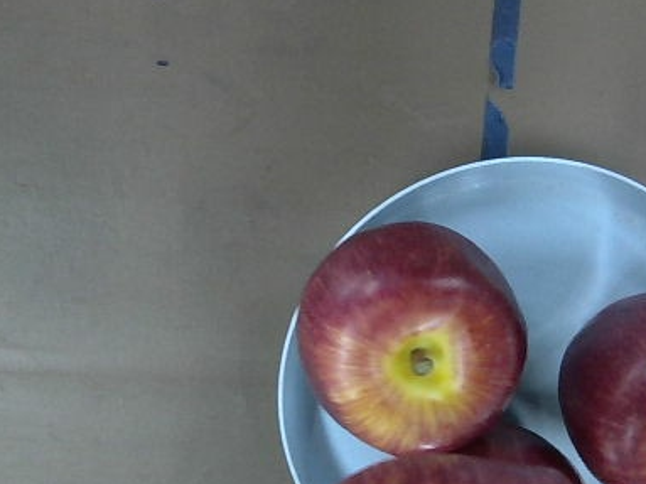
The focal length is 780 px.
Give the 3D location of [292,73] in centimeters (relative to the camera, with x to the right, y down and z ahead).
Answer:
(-1.1, -6.3, 29.8)

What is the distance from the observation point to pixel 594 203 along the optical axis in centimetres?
29.1

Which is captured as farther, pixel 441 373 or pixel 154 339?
pixel 154 339

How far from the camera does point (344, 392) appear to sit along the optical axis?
24.3 centimetres

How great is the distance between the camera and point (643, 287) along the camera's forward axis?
0.301 m

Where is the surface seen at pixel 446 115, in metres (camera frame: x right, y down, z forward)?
(0.047, -0.048, 0.299)

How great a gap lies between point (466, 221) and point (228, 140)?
0.313ft

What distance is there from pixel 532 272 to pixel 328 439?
0.342ft

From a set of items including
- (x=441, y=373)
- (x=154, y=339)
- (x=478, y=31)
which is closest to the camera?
(x=441, y=373)

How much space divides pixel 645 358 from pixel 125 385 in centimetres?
19.8

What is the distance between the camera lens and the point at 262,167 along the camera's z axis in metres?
0.304

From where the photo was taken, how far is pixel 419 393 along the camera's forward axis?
9.48 inches

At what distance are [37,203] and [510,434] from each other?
198 mm

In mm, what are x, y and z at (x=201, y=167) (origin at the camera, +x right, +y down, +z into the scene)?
(-46, -28, 304)

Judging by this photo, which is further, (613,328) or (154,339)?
(154,339)

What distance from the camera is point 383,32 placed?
29.5cm

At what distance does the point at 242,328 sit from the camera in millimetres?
313

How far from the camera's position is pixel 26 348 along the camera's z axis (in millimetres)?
317

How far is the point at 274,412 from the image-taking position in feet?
1.044

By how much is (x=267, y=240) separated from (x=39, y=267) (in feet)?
0.293

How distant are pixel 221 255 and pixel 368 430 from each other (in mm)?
100

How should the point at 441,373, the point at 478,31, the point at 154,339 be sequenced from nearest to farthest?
the point at 441,373 → the point at 478,31 → the point at 154,339
